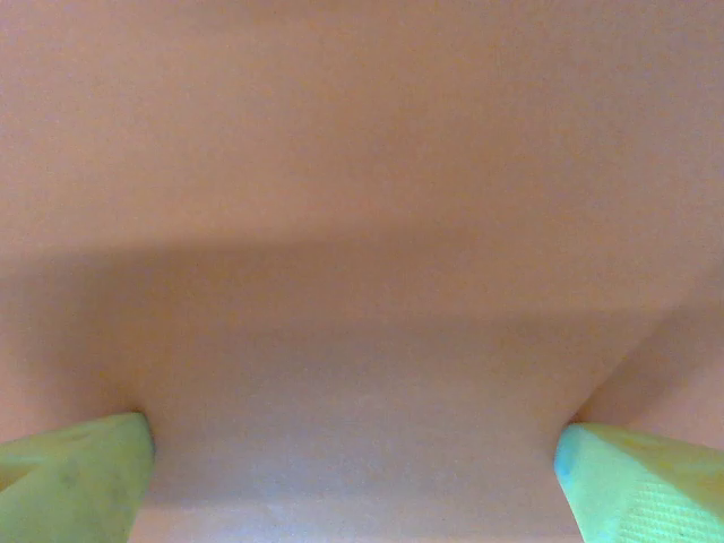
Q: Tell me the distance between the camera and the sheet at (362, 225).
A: 2.7 in
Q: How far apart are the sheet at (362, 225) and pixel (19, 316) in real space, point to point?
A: 2.6 in
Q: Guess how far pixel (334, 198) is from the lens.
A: 2.7 in
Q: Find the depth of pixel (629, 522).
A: 2.9 in
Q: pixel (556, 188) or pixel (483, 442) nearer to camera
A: pixel (556, 188)
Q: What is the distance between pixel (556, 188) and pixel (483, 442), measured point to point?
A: 2.1 in
